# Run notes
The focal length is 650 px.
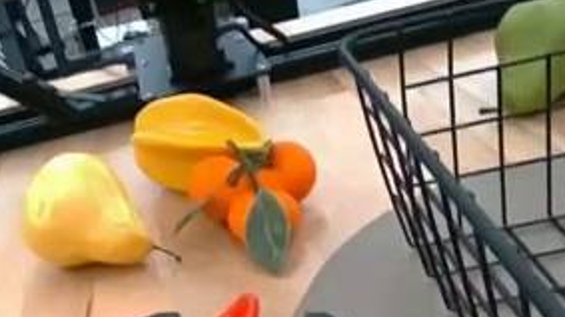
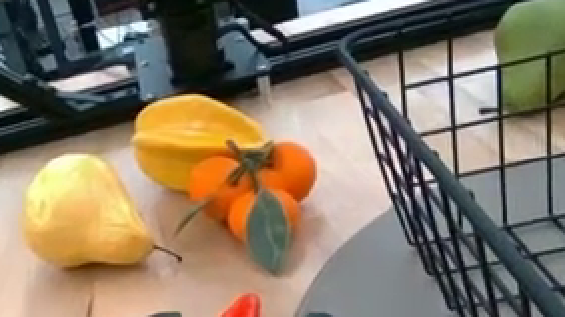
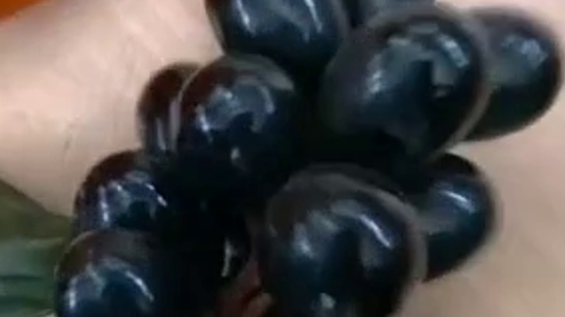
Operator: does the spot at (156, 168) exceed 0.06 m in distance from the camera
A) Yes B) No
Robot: A) Yes
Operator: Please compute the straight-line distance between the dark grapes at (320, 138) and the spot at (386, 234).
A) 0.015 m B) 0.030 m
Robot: A) 0.015 m
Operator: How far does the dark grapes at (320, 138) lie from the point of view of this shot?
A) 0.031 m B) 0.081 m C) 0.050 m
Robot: B) 0.081 m
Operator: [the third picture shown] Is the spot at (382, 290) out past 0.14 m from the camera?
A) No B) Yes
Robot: A) No
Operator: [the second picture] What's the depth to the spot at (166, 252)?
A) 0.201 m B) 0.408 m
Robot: B) 0.408 m
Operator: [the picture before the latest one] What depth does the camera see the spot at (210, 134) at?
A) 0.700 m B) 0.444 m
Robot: B) 0.444 m
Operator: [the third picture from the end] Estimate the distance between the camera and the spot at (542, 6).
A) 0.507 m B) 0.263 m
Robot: A) 0.507 m
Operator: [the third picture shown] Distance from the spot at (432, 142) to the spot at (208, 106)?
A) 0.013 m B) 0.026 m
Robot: B) 0.026 m
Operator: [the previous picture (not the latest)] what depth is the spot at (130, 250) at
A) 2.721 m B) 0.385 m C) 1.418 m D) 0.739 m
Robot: B) 0.385 m
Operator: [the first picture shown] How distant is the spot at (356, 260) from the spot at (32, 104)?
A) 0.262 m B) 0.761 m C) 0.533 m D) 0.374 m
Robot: D) 0.374 m
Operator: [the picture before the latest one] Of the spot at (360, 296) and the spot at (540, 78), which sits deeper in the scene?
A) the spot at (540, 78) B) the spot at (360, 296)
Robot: A) the spot at (540, 78)
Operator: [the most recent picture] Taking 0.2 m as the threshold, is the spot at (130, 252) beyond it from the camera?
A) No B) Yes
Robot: A) No
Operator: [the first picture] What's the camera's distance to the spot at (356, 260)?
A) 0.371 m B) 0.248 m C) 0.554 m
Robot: A) 0.371 m
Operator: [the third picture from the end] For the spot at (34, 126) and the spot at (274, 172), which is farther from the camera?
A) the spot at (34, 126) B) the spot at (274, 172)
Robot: A) the spot at (34, 126)
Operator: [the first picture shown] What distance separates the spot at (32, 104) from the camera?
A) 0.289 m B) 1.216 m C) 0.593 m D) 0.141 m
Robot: C) 0.593 m
